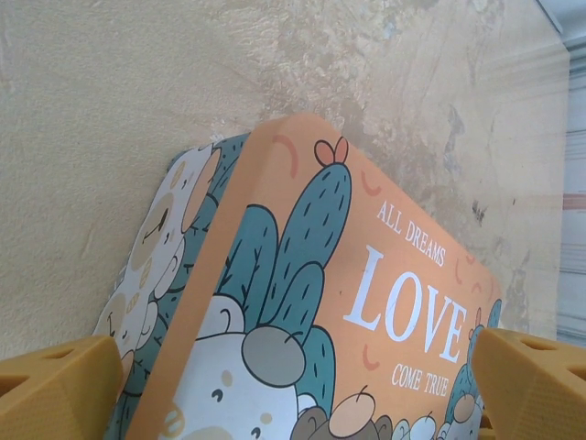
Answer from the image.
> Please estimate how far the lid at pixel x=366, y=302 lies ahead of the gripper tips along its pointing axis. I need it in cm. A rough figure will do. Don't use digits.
Two centimetres
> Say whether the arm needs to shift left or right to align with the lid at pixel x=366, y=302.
Right
